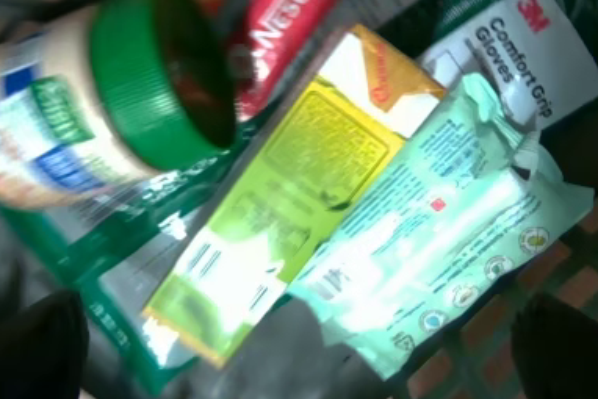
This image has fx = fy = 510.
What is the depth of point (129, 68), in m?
0.158
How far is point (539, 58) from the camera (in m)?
0.217
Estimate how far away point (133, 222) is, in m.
0.236
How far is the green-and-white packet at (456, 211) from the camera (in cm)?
23.1
